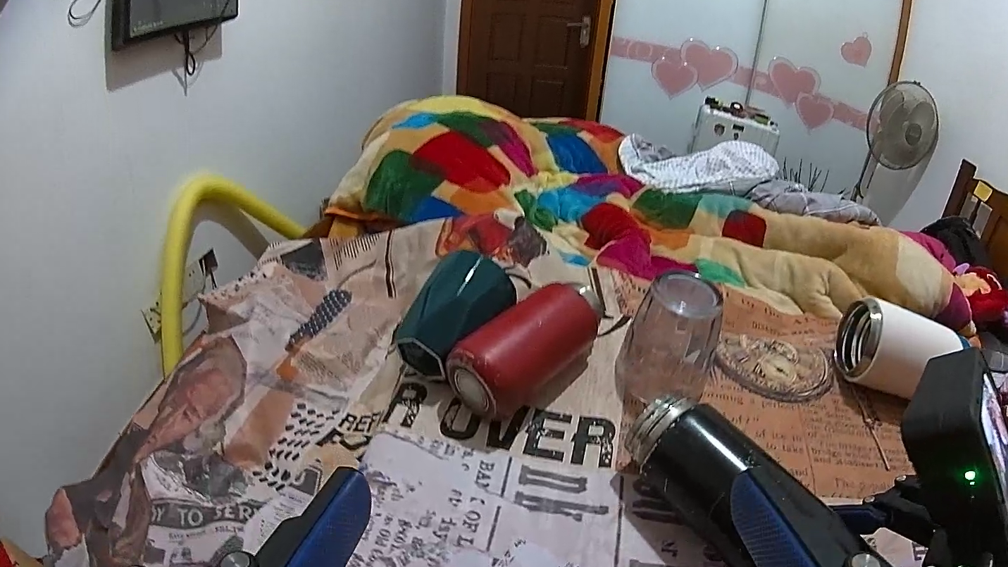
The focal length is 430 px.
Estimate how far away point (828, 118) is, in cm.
161.9
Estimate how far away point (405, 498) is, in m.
0.248
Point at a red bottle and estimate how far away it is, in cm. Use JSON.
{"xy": [528, 344], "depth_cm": 28.5}
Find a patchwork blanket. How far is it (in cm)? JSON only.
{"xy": [442, 157], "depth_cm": 66.9}
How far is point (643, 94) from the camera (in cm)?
179.7
